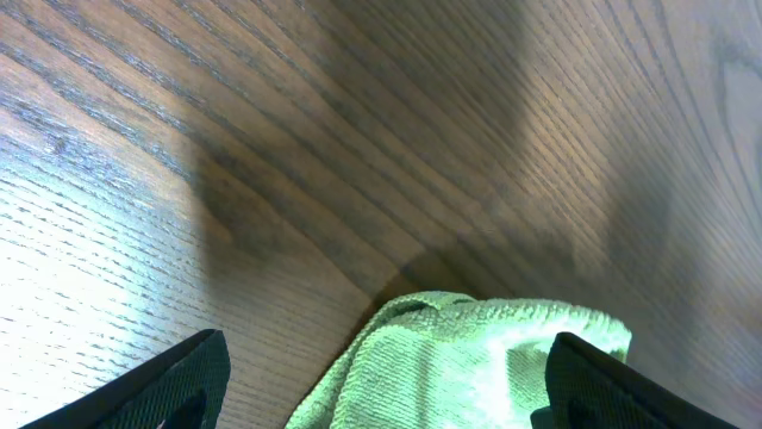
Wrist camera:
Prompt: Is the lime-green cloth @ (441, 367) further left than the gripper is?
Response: no

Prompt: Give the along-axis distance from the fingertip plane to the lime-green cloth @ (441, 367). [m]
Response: 0.056

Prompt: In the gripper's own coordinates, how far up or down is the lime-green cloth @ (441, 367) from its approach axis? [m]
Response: 0.066 down

